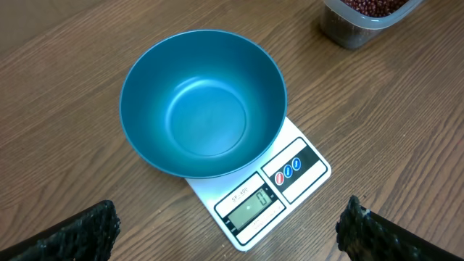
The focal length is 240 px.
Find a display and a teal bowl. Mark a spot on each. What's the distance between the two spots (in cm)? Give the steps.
Display: at (255, 204), depth ≈ 27.6 cm
Teal bowl: at (204, 101), depth ≈ 30.5 cm
Gap across the image ≈ 13.9 cm
Depth gap = 30.5 - 27.6 = 2.9 cm
Straight-line distance = √(gap across the image² + depth gap²) = √(13.9² + 2.9²) = 14.2 cm
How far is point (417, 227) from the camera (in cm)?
28.2
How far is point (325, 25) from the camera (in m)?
0.374
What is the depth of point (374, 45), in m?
0.385
